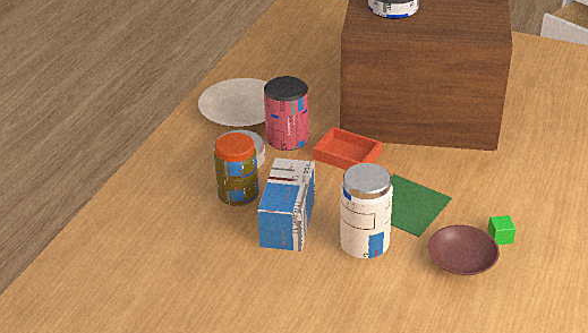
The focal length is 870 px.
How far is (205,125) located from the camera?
1.561 meters

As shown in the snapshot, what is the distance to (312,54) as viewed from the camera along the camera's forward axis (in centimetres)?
174.5

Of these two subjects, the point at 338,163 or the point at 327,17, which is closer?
the point at 338,163

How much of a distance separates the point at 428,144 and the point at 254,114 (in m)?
0.320

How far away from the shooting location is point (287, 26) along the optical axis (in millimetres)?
1837

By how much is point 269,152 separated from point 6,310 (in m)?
0.497

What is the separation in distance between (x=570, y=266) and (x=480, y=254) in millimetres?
132

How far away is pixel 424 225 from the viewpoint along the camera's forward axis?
1.335m

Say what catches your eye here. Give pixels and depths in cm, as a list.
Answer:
- can (286, 112): 144.3 cm
- cube (502, 229): 128.1 cm
- plate (235, 102): 160.9 cm
- jar (365, 211): 122.0 cm

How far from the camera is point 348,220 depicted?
4.087 feet

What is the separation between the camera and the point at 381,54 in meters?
1.401

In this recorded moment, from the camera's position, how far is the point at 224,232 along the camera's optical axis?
52.67 inches

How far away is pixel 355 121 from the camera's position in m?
1.491

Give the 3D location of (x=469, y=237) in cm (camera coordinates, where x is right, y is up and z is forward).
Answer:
(26.5, -10.7, 129.9)

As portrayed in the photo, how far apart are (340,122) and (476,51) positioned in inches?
10.67

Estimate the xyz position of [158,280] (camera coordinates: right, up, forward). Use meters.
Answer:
(-0.194, -0.163, 1.263)

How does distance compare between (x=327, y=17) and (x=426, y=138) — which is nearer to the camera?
(x=426, y=138)

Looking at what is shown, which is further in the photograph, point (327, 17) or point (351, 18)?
point (327, 17)
